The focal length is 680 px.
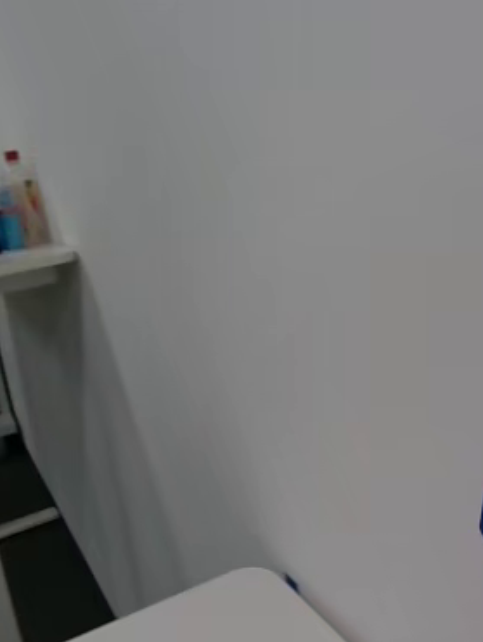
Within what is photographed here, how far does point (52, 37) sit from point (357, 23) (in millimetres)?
823

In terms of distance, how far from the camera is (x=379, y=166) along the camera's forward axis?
1.511 feet

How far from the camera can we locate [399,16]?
0.41m

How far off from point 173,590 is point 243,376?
66.8cm

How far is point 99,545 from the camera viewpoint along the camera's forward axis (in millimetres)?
1906

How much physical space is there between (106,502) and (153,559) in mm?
351

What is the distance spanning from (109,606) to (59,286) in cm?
108.0

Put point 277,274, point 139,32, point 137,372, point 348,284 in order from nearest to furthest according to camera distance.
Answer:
point 348,284 < point 277,274 < point 139,32 < point 137,372

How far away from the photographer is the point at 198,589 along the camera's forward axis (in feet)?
2.41

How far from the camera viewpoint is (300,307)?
59.7 cm

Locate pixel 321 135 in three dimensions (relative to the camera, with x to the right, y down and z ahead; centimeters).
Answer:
(6.0, -13.9, 51.2)

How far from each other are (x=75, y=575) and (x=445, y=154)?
217.7 cm

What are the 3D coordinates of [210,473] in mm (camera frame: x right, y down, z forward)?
(-42, 203, 908)

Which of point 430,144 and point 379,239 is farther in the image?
point 379,239

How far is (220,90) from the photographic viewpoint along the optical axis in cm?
63.9

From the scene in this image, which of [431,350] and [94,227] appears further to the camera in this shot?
[94,227]

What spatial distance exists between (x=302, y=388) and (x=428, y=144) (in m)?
0.28

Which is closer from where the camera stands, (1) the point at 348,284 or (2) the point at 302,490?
(1) the point at 348,284

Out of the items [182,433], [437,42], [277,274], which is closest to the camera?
[437,42]

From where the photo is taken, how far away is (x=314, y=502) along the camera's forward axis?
2.151 ft

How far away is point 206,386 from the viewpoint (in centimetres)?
84.2

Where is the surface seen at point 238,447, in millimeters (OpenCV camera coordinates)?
(-4, 147, 797)

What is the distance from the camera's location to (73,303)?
1438mm
